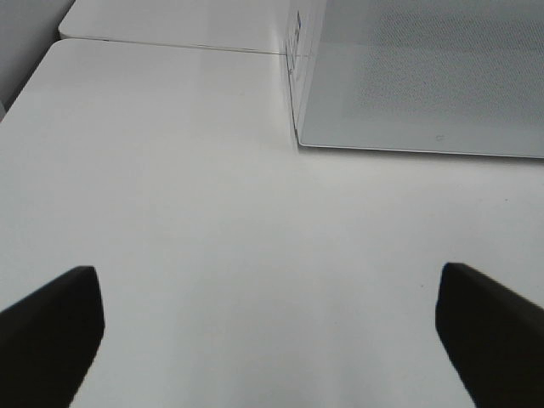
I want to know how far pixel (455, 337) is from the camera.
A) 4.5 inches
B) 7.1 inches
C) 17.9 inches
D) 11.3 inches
A
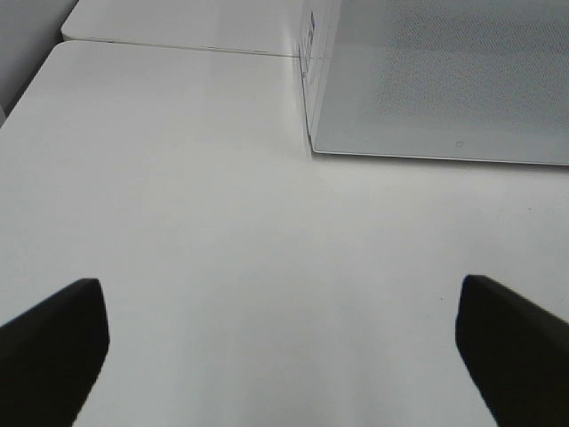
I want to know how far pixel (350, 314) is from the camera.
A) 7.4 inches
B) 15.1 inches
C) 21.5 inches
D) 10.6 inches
B
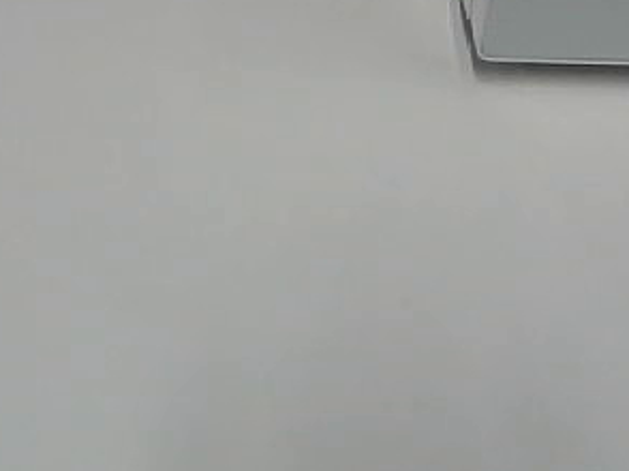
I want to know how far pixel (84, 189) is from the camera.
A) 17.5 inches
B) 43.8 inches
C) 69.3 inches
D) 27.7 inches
A
